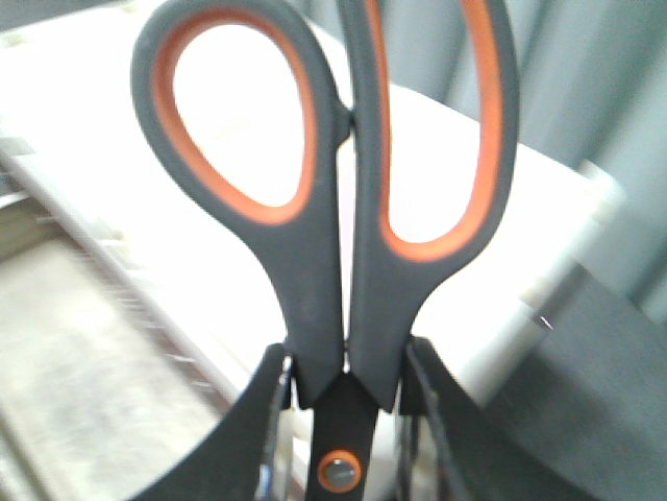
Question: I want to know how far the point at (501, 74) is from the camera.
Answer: 90 mm

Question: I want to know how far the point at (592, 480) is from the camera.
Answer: 439 mm

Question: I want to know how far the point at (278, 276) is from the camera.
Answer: 98 mm

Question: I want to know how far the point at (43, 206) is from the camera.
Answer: 368 mm

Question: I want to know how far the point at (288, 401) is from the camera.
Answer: 93 mm

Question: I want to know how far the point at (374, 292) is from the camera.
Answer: 99 mm

